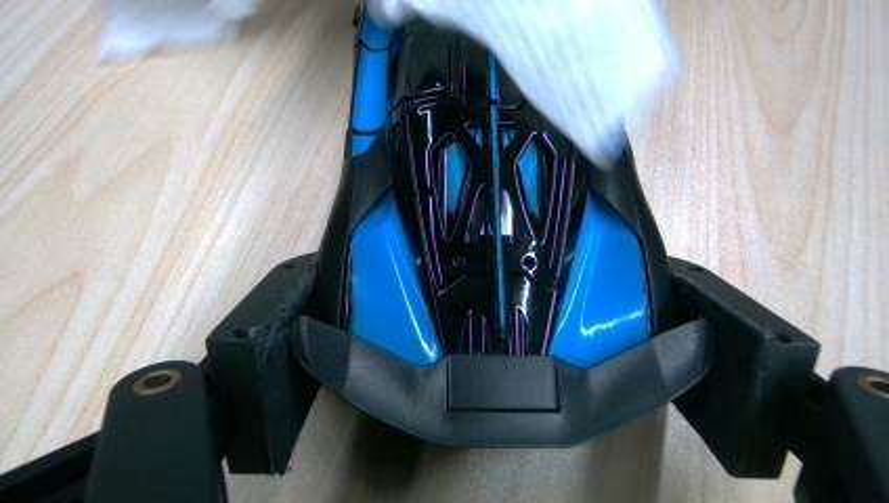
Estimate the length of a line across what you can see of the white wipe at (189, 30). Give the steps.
Actual span ≈ 4.3 cm
Opposite edges: (103, 30), (237, 30)
Span in the image = 237 - 103 = 134 px
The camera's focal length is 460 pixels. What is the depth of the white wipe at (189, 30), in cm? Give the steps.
Distance from the camera = focal length * actual span / span in the image = 460 * 4.3 / 134 = 14.8 cm
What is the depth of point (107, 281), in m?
0.111
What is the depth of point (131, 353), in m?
0.103
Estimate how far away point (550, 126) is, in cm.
8.1
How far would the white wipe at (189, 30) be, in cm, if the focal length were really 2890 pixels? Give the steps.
Distance from the camera = focal length * actual span / span in the image = 2890 * 4.3 / 134 = 92.7 cm
